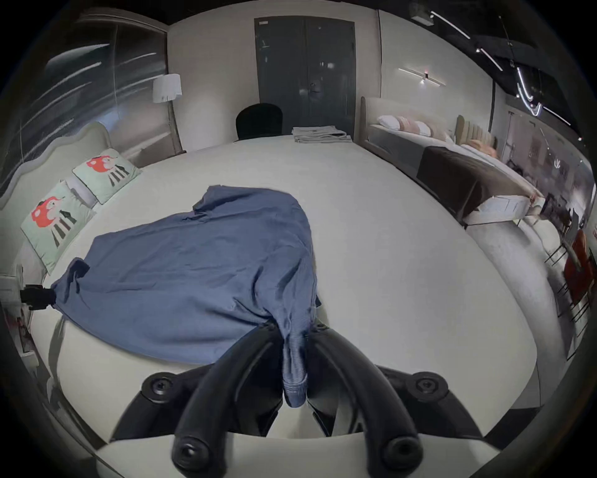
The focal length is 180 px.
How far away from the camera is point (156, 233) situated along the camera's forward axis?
286mm

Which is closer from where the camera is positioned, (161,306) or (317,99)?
(161,306)

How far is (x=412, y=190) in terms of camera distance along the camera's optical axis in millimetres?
415

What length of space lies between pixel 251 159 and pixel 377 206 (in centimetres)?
52.7

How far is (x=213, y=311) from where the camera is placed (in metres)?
0.16

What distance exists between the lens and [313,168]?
20.51 inches

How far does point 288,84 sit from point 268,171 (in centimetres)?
238.2

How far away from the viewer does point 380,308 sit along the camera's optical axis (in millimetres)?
186

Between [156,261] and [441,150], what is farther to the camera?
[441,150]

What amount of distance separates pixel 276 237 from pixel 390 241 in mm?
186

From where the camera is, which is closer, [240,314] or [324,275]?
[240,314]

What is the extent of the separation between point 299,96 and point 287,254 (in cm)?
273.1

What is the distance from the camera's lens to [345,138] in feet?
2.71

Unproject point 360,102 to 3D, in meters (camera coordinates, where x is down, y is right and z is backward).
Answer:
(-2.112, 0.952, -2.074)

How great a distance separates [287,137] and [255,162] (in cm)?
53.7

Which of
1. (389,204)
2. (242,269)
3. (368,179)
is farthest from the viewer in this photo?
(368,179)

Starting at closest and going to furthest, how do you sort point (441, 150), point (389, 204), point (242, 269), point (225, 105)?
point (242, 269) → point (389, 204) → point (441, 150) → point (225, 105)

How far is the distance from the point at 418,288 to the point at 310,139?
0.87m

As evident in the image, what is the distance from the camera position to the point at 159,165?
888mm

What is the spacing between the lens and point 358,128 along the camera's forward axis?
2.37 m

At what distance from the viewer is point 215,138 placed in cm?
216.3

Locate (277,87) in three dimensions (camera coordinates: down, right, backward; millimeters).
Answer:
(-2135, -300, -1871)

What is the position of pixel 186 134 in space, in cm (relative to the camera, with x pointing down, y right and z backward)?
(-158.2, -168.3, -198.7)
